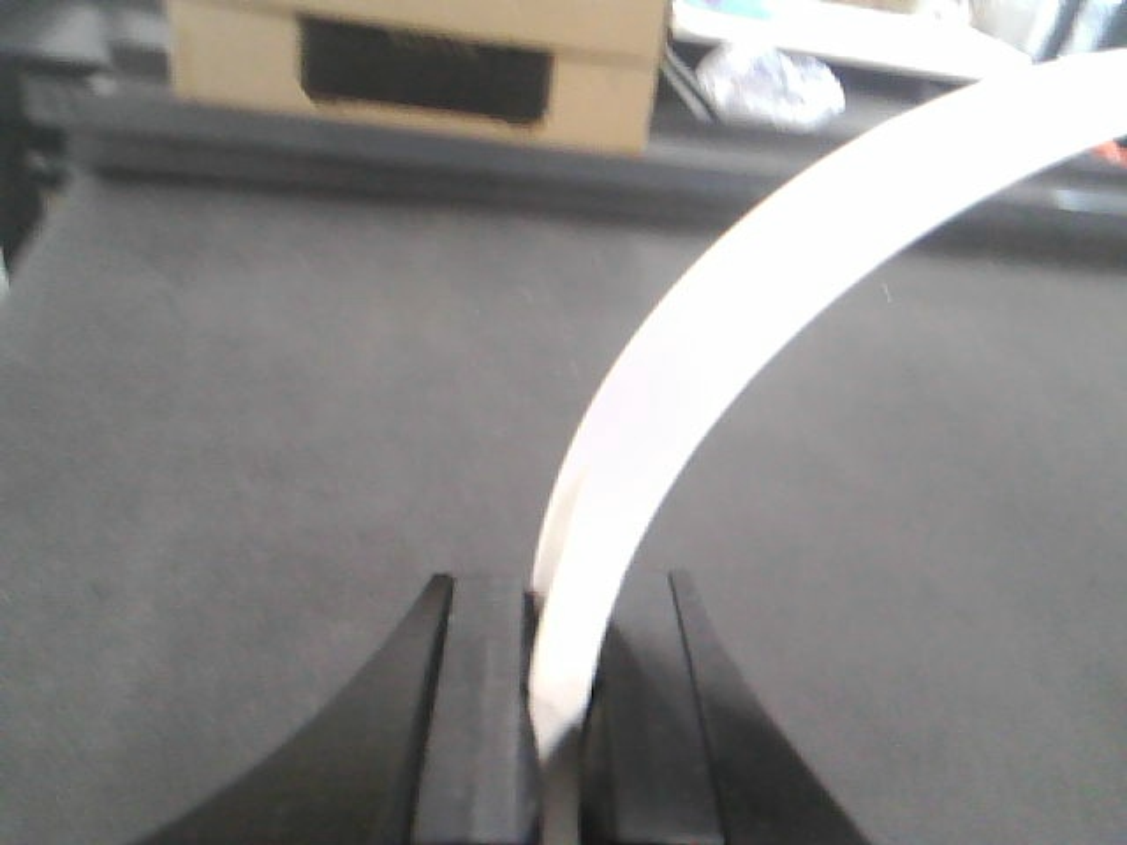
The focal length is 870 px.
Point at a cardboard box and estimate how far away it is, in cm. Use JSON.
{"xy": [530, 71], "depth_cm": 85.4}
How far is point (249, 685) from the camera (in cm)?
42.0
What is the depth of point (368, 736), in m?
0.082
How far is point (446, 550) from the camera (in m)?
0.512
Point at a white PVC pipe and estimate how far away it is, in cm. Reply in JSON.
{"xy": [941, 157], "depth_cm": 9.0}
